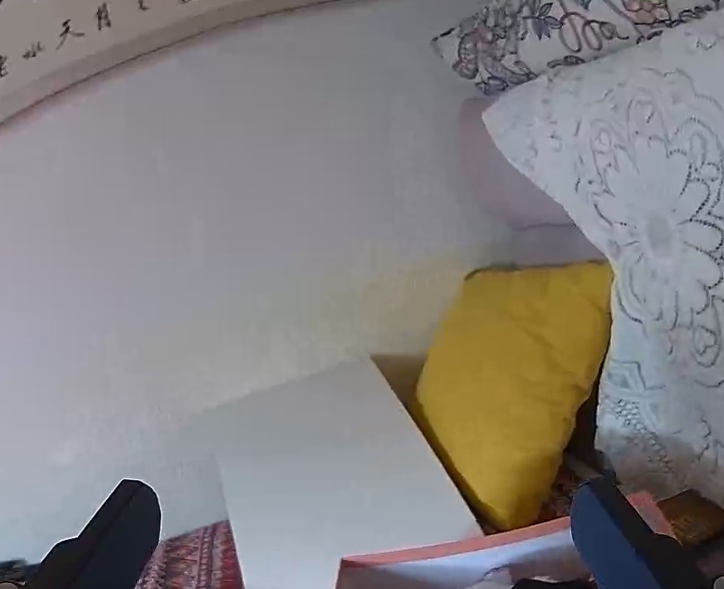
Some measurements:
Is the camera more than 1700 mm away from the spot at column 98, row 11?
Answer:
Nope
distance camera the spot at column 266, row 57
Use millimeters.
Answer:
868 mm
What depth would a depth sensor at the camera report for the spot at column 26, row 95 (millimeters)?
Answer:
786 mm
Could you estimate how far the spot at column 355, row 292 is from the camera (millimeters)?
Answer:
928 mm
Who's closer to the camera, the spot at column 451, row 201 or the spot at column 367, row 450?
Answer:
The spot at column 367, row 450
